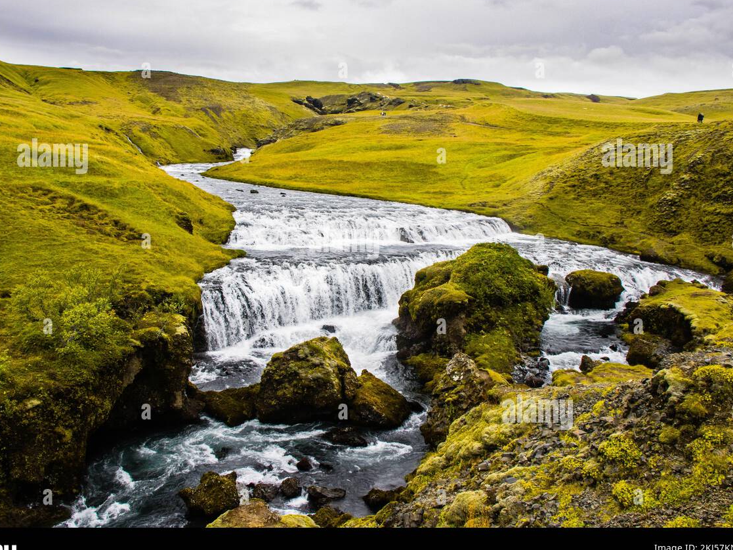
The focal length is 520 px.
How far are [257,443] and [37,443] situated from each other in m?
9.06

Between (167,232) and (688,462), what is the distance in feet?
136

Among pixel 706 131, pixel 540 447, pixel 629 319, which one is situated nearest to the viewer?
pixel 540 447

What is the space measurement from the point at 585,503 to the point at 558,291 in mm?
37220

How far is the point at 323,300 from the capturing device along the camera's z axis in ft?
133

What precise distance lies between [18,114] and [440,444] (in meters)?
74.0

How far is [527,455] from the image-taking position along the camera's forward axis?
1336 centimetres

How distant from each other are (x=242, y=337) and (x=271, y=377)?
34.2 feet

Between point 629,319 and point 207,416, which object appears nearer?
point 207,416

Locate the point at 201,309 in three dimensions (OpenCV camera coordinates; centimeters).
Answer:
(-1102, 229, 3390)

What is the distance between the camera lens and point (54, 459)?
61.3 feet

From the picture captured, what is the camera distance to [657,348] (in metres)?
32.7

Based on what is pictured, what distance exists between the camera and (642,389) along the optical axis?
12.9 m

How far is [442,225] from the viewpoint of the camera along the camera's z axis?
208 ft

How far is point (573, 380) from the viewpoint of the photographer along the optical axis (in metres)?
22.8

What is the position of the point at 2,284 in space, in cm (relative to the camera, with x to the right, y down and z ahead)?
(-2074, 54, 2851)

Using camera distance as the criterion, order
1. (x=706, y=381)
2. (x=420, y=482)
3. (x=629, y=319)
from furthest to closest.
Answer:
(x=629, y=319), (x=420, y=482), (x=706, y=381)

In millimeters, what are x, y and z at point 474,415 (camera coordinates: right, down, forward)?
(3759, 4917, 18336)

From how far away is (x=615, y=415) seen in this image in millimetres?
12982

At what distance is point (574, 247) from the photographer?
2370 inches

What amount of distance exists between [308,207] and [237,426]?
4617 centimetres

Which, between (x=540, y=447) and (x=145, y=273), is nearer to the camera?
(x=540, y=447)
